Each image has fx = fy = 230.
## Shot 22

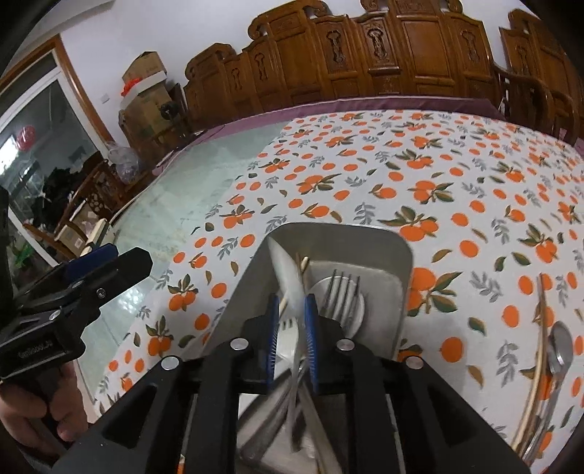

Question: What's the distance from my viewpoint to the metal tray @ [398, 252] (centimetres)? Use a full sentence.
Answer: The camera is separated from the metal tray @ [398, 252] by 15.4 cm.

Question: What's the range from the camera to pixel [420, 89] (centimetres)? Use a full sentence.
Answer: The distance from the camera to pixel [420, 89] comes out to 73.4 cm.

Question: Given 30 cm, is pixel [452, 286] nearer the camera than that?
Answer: yes

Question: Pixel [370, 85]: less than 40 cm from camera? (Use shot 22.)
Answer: no

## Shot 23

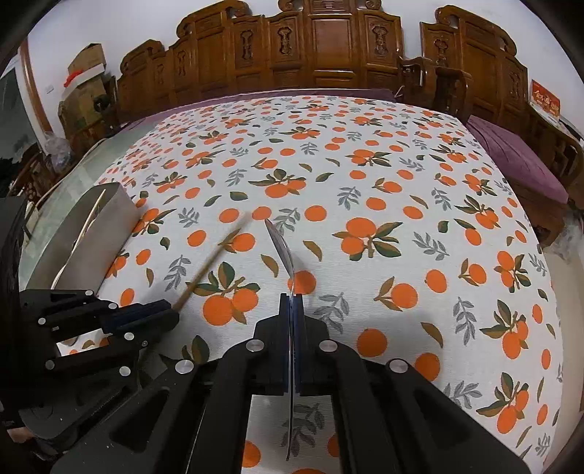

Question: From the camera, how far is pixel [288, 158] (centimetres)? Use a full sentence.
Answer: The picture puts pixel [288, 158] at a depth of 28.1 cm.

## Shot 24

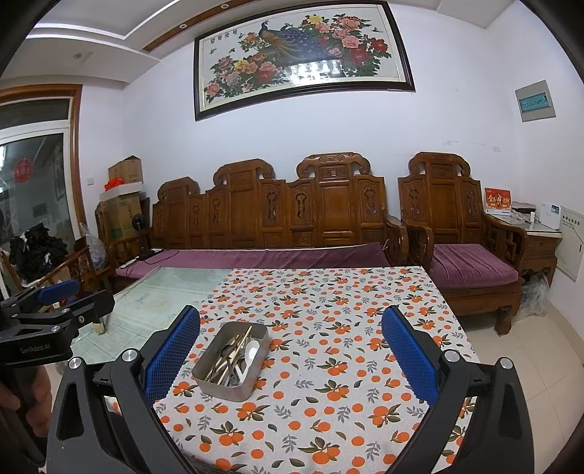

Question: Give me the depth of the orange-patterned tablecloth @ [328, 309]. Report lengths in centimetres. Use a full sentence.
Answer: Along the camera's viewing axis, the orange-patterned tablecloth @ [328, 309] is 65.7 cm out.

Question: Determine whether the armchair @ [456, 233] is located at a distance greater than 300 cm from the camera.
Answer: no

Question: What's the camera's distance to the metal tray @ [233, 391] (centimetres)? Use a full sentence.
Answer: From the lens, the metal tray @ [233, 391] is about 35.0 cm away.

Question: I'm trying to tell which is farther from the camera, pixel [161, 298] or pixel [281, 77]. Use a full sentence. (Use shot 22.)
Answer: Checking pixel [161, 298] against pixel [281, 77], the farther from the camera turns out to be pixel [281, 77].

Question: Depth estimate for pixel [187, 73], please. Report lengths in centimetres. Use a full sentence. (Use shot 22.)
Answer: Pixel [187, 73] is at a depth of 126.5 cm.

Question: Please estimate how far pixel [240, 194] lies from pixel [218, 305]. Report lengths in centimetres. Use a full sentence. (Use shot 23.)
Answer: The real-world distance between pixel [240, 194] and pixel [218, 305] is approximately 13.0 cm.

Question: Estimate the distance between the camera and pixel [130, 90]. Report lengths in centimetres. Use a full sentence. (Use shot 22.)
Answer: Along the camera's viewing axis, pixel [130, 90] is 113.1 cm out.

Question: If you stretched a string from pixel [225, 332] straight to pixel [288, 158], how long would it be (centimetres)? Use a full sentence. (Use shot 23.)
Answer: The segment joining pixel [225, 332] and pixel [288, 158] has a length of 22.6 cm.

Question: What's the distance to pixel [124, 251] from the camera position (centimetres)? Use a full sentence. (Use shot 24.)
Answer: The camera is separated from pixel [124, 251] by 159.9 cm.

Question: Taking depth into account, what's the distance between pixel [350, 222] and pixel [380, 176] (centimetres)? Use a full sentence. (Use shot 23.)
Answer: The estimated distance from pixel [380, 176] to pixel [350, 222] is 8.8 cm.

